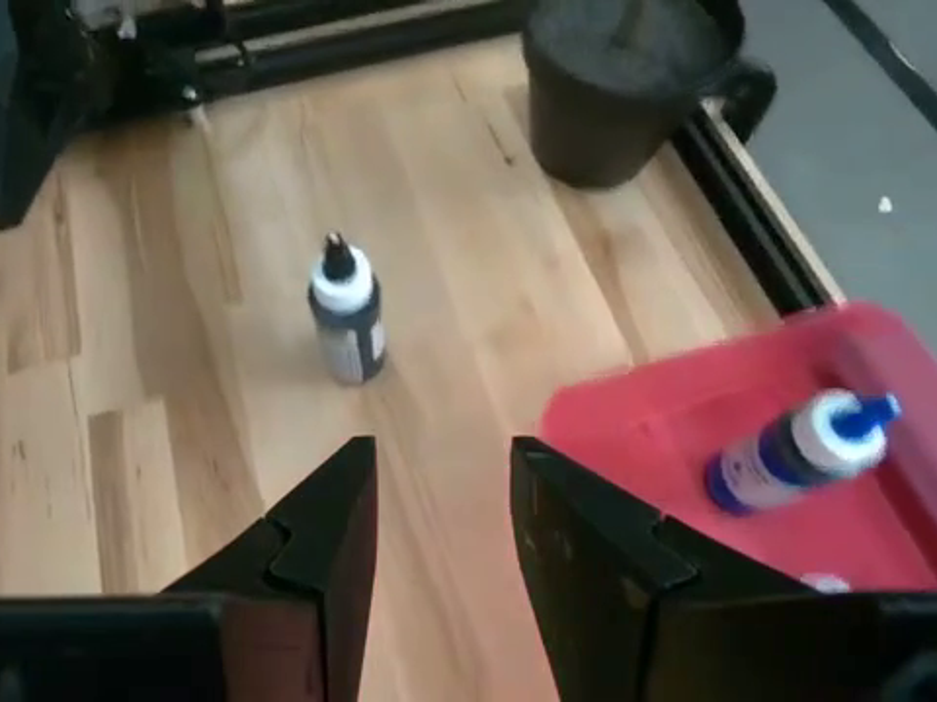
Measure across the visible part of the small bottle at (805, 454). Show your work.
Real size ≈ 3.1 cm
Endpoints: (784, 416), (823, 484)
Size in the image = sqrt((823 - 784)^2 + (484 - 416)^2) = 78 px
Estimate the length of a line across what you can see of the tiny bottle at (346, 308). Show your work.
Real size ≈ 3.1 cm
Endpoints: (314, 311), (380, 305)
Size in the image = sqrt((380 - 314)^2 + (311 - 305)^2) = 66 px
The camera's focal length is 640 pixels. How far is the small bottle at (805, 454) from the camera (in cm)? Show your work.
Distance from the camera = focal length * real size / size in the image = 640 * 3.1 / 78 = 25.4 cm
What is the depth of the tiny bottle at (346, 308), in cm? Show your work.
Distance from the camera = focal length * real size / size in the image = 640 * 3.1 / 66 = 30.1 cm
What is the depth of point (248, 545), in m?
0.068
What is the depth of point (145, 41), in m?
0.422
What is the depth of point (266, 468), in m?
0.342
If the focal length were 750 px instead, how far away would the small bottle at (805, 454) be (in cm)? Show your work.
Distance from the camera = focal length * real size / size in the image = 750 * 3.1 / 78 = 29.8 cm
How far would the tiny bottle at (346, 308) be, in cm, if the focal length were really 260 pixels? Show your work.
Distance from the camera = focal length * real size / size in the image = 260 * 3.1 / 66 = 12.2 cm
